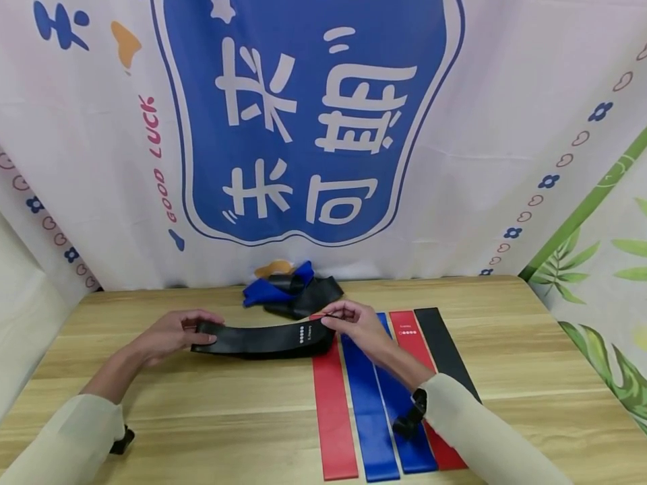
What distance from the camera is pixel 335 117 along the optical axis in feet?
1.431

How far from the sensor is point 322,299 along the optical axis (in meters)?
0.688

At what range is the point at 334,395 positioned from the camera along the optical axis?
1.793 ft

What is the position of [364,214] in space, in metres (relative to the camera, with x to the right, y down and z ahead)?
(0.078, -0.059, 0.620)

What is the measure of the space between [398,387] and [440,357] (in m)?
0.109

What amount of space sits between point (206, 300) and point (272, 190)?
30.7 centimetres

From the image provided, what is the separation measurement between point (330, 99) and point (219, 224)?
31.2 centimetres

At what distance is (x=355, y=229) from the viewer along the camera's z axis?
2.111 ft

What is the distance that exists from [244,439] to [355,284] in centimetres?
39.7

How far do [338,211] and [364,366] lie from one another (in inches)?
12.37

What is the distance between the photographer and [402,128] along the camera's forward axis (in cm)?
50.0

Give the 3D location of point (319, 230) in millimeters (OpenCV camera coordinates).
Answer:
(-9, -27, 627)

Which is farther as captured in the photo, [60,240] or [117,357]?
[60,240]

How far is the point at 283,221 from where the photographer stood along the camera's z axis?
2.076 feet

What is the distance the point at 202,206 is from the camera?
1.837 feet

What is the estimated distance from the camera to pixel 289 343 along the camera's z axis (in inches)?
21.78

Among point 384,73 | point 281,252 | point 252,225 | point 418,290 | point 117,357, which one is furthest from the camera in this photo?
point 418,290

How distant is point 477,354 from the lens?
2.016ft

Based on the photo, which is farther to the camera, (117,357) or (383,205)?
(383,205)

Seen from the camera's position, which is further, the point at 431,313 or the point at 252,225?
the point at 431,313

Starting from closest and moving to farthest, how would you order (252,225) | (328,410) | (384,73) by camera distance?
1. (384,73)
2. (328,410)
3. (252,225)

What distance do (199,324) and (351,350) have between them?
282 mm

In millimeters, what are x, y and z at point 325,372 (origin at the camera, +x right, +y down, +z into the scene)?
(4, 257, 576)
